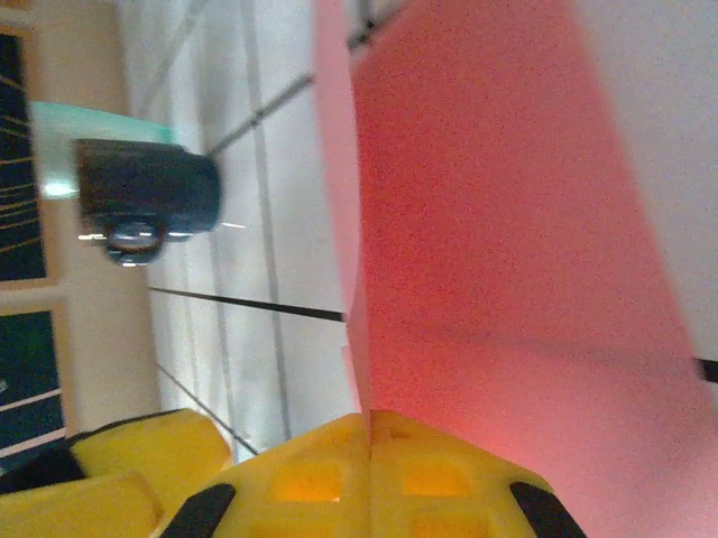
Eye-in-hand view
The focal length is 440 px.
Give the depth of the spot at pixel [531, 90] relative to the camera. Reply in plain English.
That's 10.2 centimetres.
What's the z-distance of the spot at pixel [228, 76] from the camera? Reply in plain English.
About 26.2 centimetres from the camera.
Determine whether the spot at pixel [565, 476] or the spot at pixel [394, 473] is closer to the camera. Reply in plain English.
The spot at pixel [394, 473], it seems.
